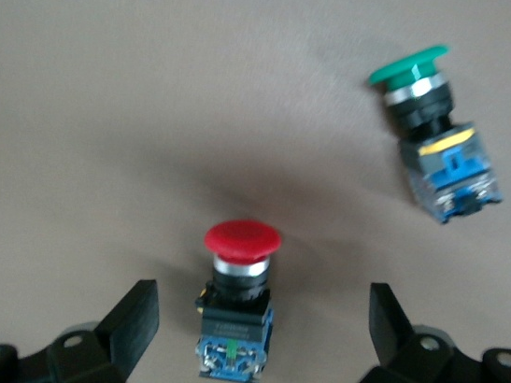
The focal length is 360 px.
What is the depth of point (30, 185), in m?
0.210
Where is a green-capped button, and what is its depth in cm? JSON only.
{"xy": [433, 134], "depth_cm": 16.4}
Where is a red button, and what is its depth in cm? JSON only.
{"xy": [239, 293], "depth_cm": 18.2}
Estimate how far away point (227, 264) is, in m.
0.179
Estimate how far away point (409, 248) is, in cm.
20.0
